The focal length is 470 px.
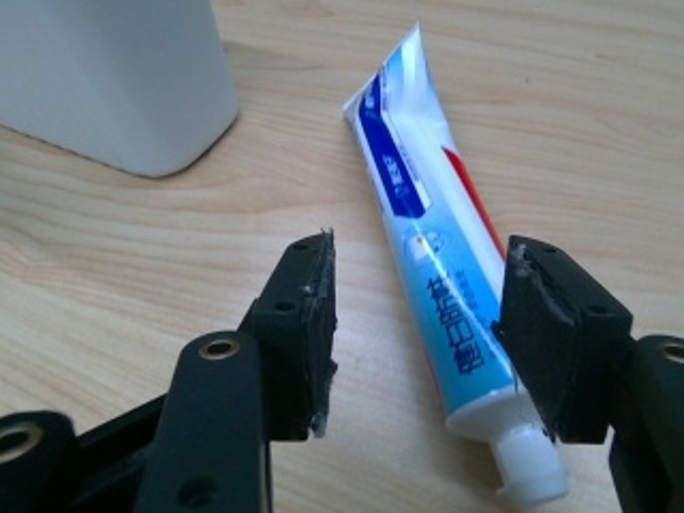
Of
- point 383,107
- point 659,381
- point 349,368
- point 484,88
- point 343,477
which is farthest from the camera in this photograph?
point 484,88

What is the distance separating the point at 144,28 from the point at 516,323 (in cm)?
17.5

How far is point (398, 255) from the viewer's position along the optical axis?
0.517 ft

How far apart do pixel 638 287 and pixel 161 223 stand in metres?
0.204

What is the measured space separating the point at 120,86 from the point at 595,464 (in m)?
0.219

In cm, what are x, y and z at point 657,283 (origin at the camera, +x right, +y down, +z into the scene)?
(12.5, 1.1, 17.4)

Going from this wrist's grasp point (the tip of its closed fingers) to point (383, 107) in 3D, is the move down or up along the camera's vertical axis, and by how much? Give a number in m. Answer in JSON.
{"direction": "up", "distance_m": 0.072}

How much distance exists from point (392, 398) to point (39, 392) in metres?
0.125

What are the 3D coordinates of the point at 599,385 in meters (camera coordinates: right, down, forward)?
(0.042, 0.021, 0.072)

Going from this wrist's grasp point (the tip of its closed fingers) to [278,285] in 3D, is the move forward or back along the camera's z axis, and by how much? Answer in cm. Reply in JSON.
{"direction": "back", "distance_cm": 2.5}

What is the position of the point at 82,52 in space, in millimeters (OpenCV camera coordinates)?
(-94, -74, 176)

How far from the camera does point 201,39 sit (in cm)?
20.9

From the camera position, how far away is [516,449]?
0.120 metres

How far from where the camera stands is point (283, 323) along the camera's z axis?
0.249ft

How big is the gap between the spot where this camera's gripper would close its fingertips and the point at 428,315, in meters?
0.031

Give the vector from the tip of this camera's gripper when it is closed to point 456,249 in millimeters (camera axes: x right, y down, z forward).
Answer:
(19, -11, 36)

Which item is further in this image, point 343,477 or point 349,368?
point 349,368

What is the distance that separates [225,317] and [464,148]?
0.456ft

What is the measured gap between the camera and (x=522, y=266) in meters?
0.089

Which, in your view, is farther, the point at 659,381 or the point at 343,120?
the point at 343,120

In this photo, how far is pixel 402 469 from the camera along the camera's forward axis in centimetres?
14.5

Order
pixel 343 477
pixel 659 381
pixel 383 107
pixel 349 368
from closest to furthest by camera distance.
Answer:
pixel 659 381 < pixel 343 477 < pixel 349 368 < pixel 383 107

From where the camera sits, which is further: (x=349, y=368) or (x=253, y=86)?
(x=253, y=86)

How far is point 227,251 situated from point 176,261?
22mm

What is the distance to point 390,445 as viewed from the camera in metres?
0.149

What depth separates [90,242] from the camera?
0.213 metres

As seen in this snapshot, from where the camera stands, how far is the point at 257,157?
0.236 m
